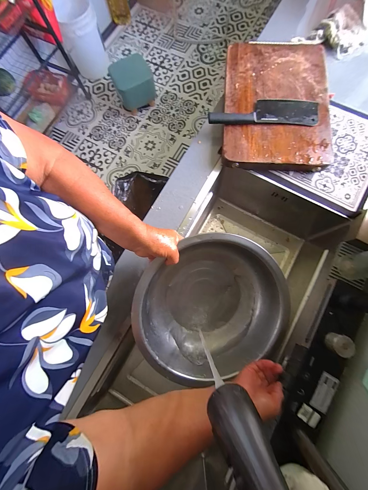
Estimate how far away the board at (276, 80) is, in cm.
54.5
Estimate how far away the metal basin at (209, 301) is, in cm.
46.7
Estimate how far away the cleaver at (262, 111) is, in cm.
51.9
